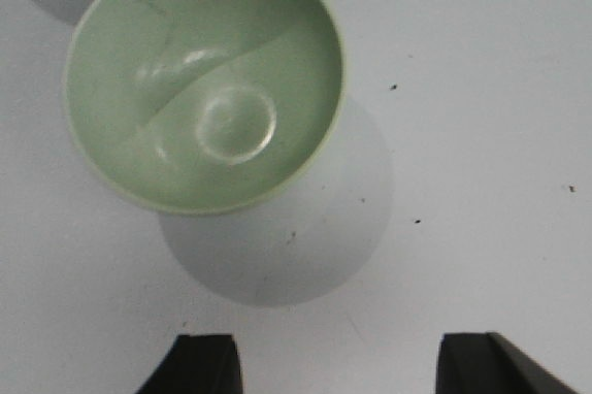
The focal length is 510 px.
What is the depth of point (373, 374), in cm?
27.6
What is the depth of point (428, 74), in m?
0.31
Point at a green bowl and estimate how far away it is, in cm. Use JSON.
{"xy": [202, 102], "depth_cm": 30.3}
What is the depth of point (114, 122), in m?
0.27
